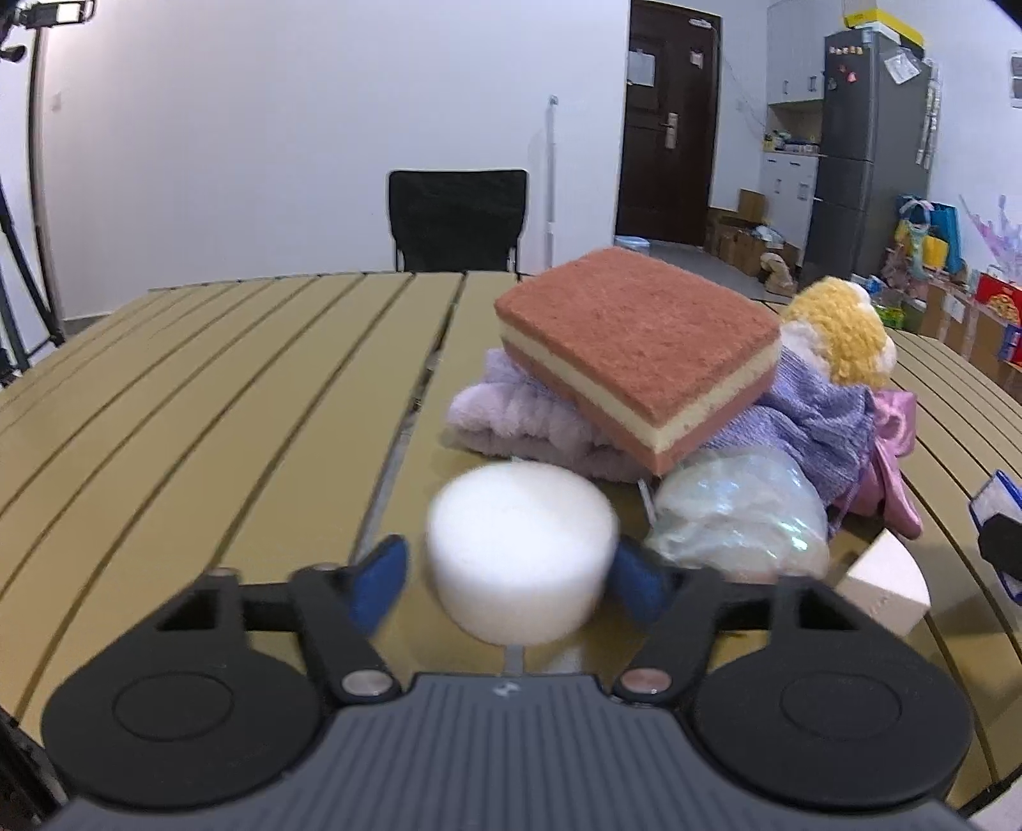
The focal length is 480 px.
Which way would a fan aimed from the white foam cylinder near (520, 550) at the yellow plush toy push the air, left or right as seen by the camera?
Right

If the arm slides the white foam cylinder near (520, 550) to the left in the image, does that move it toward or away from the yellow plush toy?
Away from

